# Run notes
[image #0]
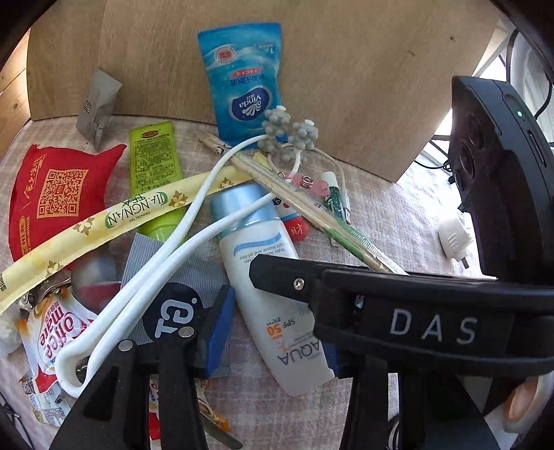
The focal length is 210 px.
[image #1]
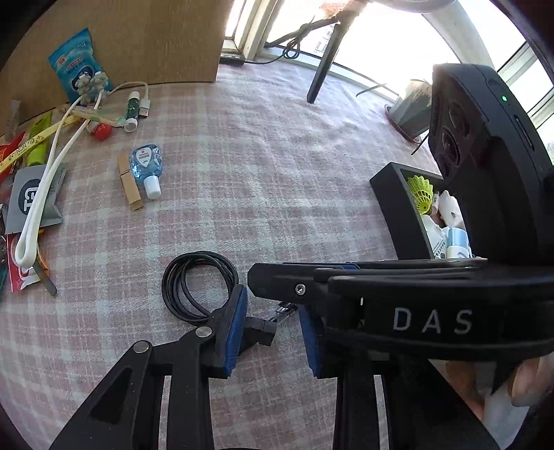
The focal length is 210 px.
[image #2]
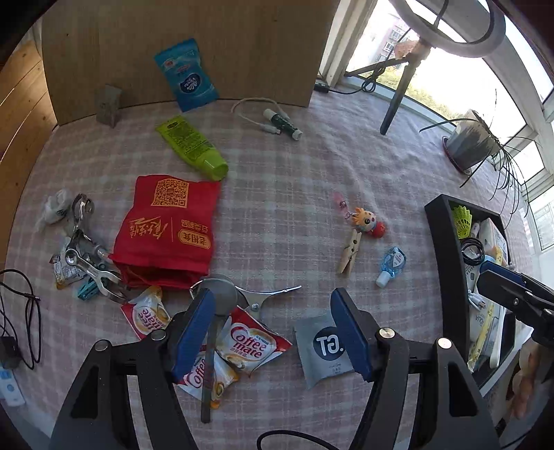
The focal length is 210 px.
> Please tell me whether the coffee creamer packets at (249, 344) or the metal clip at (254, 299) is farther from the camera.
the metal clip
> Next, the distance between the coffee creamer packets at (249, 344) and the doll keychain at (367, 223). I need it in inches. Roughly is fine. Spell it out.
eight inches
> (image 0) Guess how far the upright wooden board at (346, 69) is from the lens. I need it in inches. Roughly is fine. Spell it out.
six inches
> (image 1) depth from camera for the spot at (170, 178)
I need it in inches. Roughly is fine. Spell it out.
seven inches
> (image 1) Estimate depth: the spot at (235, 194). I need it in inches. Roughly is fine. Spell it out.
seven inches
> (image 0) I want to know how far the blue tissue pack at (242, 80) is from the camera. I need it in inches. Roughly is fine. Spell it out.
five inches
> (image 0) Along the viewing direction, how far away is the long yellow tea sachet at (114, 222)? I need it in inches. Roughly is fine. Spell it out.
four inches
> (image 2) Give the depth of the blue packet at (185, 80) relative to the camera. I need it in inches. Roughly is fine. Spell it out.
ten inches
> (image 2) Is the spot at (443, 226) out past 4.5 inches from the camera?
yes
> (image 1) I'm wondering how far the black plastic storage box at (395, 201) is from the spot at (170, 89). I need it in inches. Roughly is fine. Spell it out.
thirteen inches
